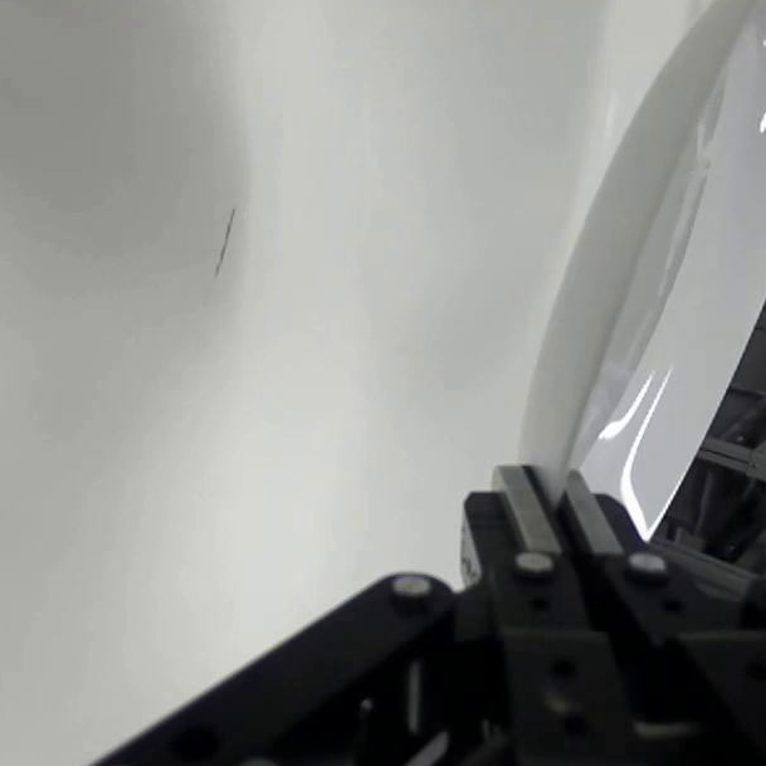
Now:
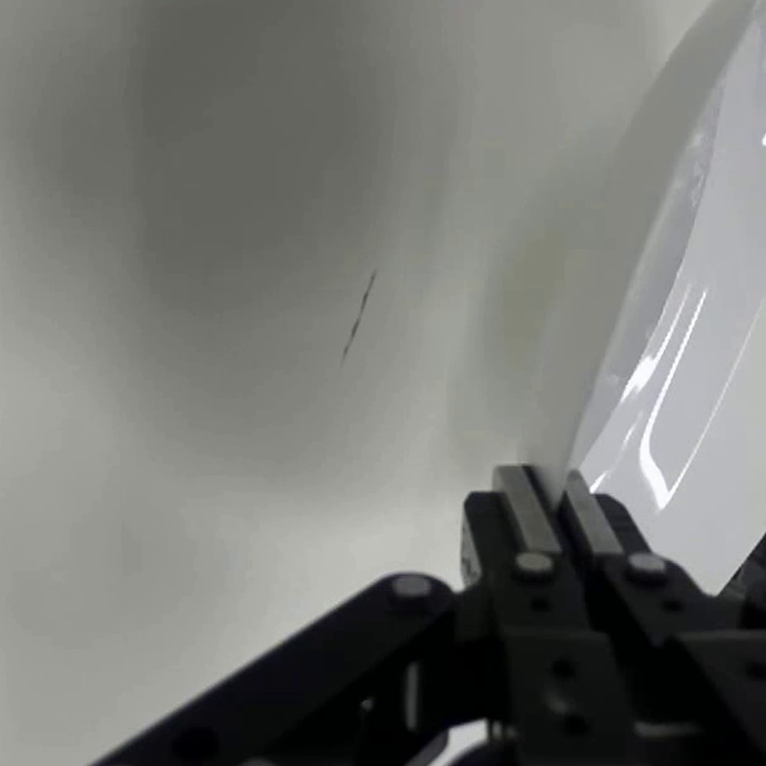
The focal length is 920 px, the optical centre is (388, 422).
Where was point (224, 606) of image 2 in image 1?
[136, 465]
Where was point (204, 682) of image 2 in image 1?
[125, 525]
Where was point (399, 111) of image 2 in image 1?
[238, 87]
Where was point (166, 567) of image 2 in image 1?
[89, 428]
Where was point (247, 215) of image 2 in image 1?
[128, 163]
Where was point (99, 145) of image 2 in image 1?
[18, 113]
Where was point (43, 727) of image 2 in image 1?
[4, 544]
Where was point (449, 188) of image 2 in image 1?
[286, 145]
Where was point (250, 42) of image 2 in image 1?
[120, 40]
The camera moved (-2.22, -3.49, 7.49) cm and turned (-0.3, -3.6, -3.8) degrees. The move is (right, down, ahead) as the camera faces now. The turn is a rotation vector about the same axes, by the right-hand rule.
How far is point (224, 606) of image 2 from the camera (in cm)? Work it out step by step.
Match in image 1: (136, 465)
Lens distortion: small
Corrected for the turn = (136, 465) rotated by (0.3, 3.6, 3.8) degrees = (195, 445)
Disparity in y = 445 - 606 = -161 px
Pixels from centre = 445 - 422 = 23 px
Depth = (focal length * move down - pixels from centre * move ahead) / disparity = (920 * (-3.49) - 23 * 7.49) / (-161) = (-3210.8 - 172.27) / (-161) = -3383.07 / (-161) = 21.0 cm
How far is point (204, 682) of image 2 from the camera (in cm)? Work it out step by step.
Match in image 1: (125, 525)
Lens distortion: small
Corrected for the turn = (125, 525) rotated by (0.3, 3.6, 3.8) degrees = (181, 503)
Disparity in y = 503 - 682 = -179 px
Pixels from centre = 503 - 422 = 81 px
Depth = (focal length * move down - pixels from centre * move ahead) / disparity = (920 * (-3.49) - 81 * 7.49) / (-179) = (-3210.8 - 606.69) / (-179) = -3817.49 / (-179) = 21.3 cm
